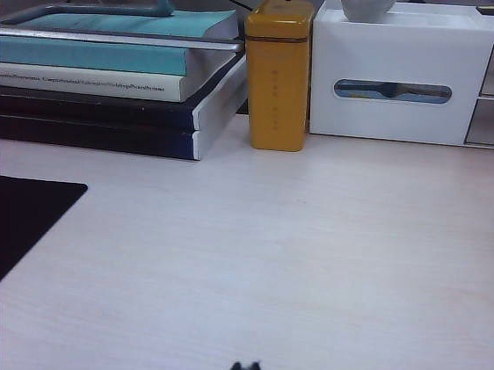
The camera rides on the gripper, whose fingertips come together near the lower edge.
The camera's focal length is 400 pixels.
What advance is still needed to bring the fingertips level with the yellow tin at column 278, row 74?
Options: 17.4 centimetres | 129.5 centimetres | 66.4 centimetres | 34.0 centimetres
34.0 centimetres
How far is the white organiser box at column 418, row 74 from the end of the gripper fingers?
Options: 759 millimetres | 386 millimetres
386 millimetres
